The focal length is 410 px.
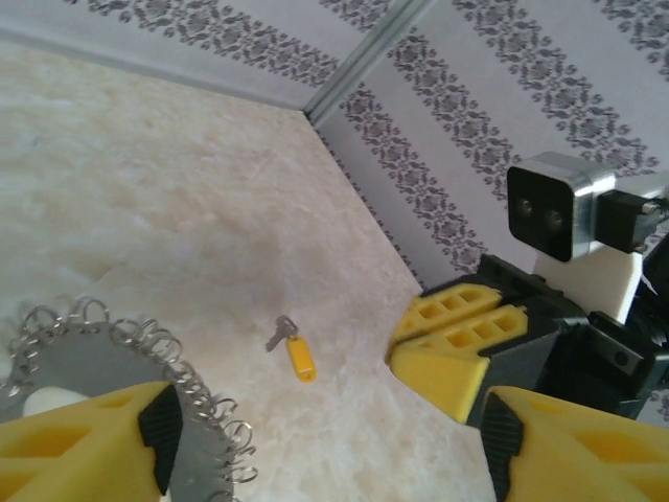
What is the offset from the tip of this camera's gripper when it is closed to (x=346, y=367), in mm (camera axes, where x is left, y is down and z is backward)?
(-20, 90, -359)

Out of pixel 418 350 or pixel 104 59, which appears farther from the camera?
pixel 104 59

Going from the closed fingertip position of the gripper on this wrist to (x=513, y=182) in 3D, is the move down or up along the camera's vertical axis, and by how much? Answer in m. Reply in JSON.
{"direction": "up", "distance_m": 0.070}

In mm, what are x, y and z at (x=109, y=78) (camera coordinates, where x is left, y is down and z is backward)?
(242, -195, -451)

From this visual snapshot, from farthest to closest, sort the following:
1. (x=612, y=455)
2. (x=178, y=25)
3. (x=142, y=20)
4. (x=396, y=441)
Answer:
1. (x=178, y=25)
2. (x=142, y=20)
3. (x=396, y=441)
4. (x=612, y=455)

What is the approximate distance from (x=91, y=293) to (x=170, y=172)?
0.178 m

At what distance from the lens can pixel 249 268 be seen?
0.436 metres

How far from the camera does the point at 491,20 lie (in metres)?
0.665

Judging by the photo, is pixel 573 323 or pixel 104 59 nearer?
pixel 573 323

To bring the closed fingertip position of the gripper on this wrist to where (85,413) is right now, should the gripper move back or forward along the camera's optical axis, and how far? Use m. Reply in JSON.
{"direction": "back", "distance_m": 0.019}

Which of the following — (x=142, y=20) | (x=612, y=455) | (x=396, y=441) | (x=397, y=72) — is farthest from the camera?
(x=397, y=72)

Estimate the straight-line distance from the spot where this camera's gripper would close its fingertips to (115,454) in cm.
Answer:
4.4

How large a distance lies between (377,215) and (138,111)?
1.606 ft

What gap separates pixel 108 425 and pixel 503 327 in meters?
0.169

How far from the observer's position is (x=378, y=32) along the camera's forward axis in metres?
0.745

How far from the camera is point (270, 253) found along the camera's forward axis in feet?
1.554

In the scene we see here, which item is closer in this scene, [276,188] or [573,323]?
[573,323]

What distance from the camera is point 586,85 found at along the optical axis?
60.9cm

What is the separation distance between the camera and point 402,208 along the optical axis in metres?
0.793

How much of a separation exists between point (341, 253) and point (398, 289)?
0.121 m

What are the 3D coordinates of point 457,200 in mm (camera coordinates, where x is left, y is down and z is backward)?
(-233, -97, -737)

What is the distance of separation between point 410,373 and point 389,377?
331 millimetres

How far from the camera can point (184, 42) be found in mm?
541

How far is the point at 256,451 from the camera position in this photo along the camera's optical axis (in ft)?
1.056

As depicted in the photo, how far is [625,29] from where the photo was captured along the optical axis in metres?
0.576

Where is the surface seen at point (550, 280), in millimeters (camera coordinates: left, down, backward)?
(-116, 14, -213)

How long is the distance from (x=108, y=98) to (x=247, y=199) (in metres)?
0.181
